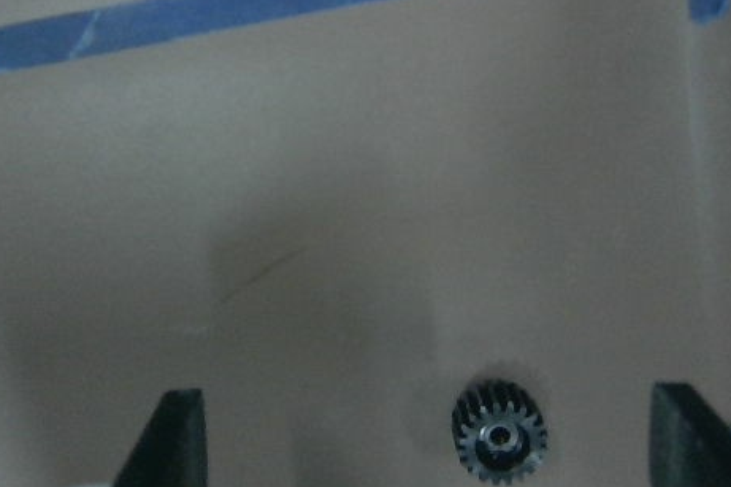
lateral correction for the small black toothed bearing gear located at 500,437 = Right.
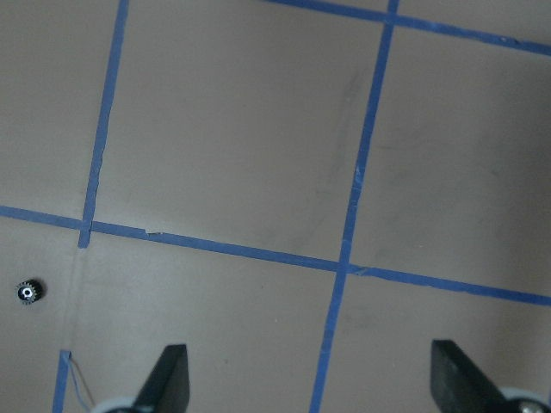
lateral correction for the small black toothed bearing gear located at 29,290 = Left.
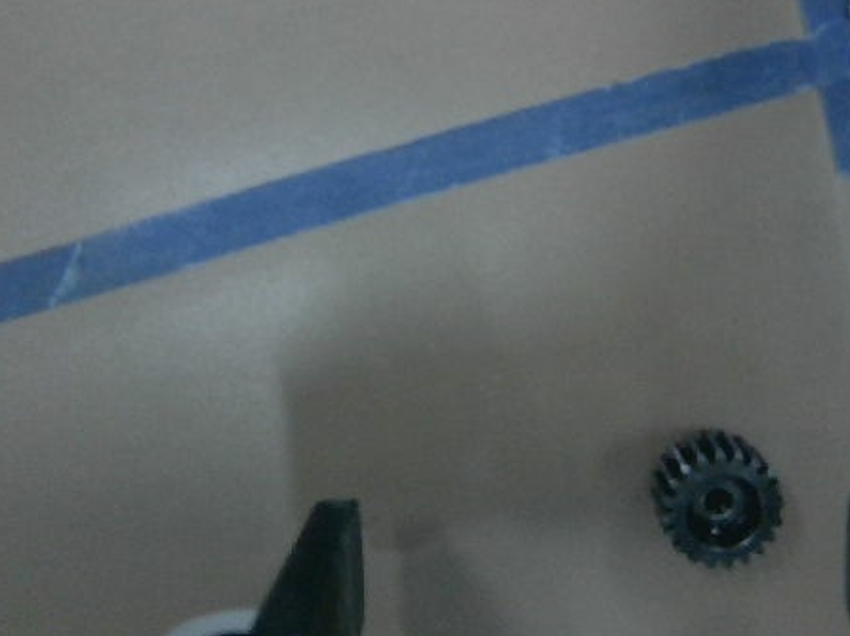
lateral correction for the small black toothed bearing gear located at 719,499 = Right.
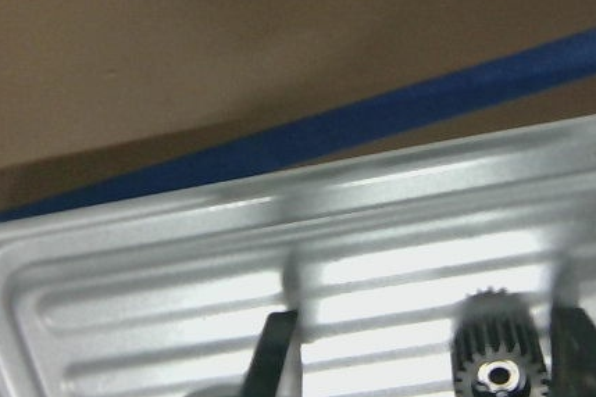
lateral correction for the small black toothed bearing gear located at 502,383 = Right.
